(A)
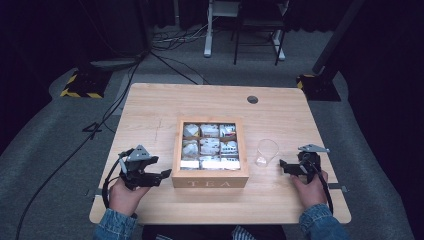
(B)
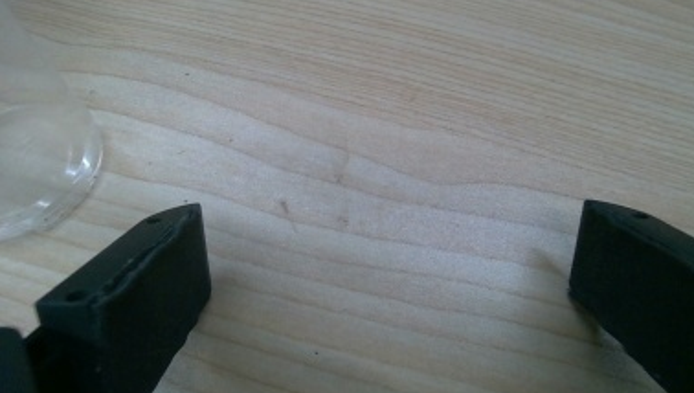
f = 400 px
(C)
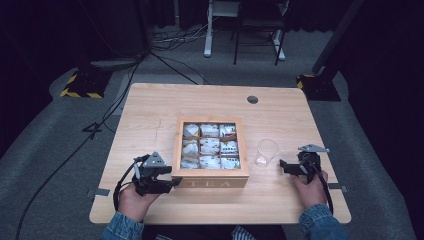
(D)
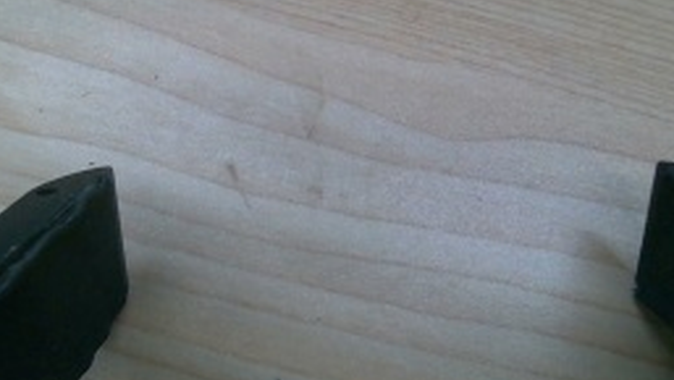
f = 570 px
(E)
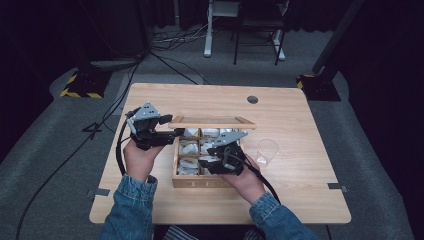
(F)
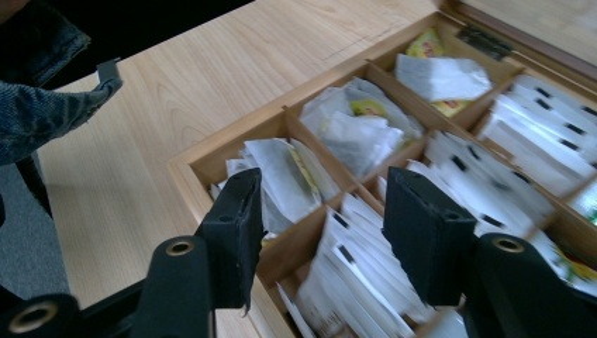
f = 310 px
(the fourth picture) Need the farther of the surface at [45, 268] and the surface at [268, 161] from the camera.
the surface at [268, 161]
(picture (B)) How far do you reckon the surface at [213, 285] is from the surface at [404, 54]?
9 cm
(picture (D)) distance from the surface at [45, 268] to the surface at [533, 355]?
8 cm
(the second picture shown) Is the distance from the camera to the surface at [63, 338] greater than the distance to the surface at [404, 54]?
nope
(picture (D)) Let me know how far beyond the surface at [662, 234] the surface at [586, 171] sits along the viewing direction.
3 cm
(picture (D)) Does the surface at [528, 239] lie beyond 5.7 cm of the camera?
yep
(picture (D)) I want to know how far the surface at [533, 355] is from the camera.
10 cm
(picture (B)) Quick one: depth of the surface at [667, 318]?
6 cm
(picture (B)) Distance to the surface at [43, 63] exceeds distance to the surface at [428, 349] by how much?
4 cm
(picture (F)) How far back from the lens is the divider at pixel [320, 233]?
16 cm
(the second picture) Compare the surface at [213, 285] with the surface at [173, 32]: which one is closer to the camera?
the surface at [213, 285]
